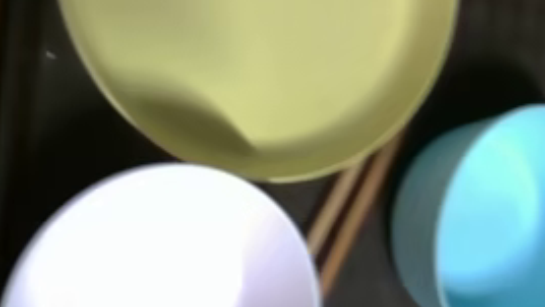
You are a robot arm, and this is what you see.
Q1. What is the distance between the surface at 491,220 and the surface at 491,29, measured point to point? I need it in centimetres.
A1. 9.8cm.

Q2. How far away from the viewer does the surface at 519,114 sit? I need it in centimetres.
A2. 30.7cm.

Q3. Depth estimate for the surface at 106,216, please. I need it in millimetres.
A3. 252mm.

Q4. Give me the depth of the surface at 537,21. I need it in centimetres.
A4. 36.9cm.

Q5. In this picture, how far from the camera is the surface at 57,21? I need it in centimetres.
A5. 25.0cm.

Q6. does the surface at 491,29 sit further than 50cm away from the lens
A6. No.

